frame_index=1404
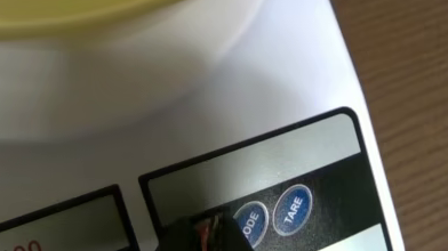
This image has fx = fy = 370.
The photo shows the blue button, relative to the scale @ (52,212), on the right.
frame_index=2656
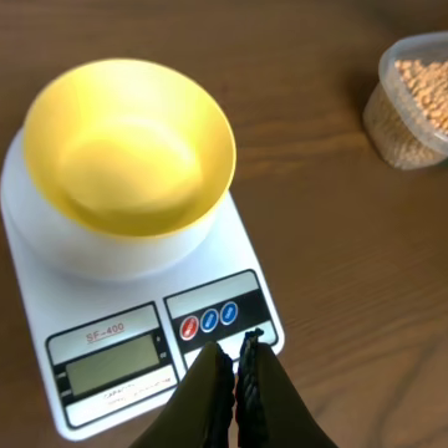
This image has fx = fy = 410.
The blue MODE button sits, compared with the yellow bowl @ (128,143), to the right in the photo.
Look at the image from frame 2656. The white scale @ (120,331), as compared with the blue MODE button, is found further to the left in the image.
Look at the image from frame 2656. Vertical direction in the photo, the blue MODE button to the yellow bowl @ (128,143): up.
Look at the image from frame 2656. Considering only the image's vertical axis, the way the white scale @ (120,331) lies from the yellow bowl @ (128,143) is down.
